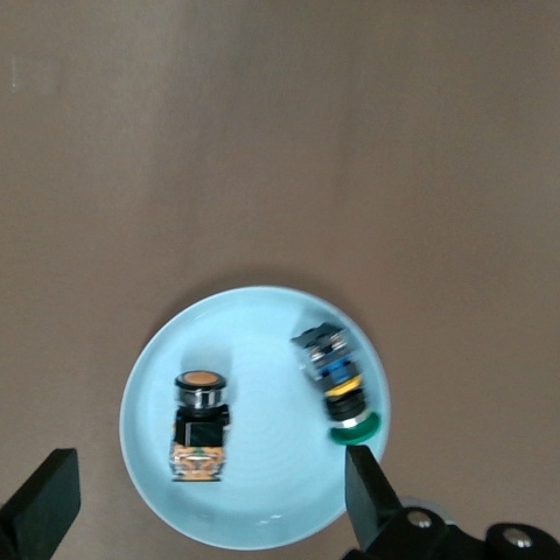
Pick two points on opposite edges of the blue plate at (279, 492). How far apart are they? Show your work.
Actual size: about 18.9 cm
Edges: (176, 529), (329, 303)
Size in the image = sqrt((329 - 176)^2 + (529 - 303)^2) = 273 px
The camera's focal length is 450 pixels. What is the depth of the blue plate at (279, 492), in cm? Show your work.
Depth = focal length * actual size / size in the image = 450 * 18.9 / 273 = 31.2 cm
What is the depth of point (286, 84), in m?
0.31
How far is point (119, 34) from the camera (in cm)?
29.7
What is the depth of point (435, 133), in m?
0.33
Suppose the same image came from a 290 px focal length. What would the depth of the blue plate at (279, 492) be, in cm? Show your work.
Depth = focal length * actual size / size in the image = 290 * 18.9 / 273 = 20.1 cm
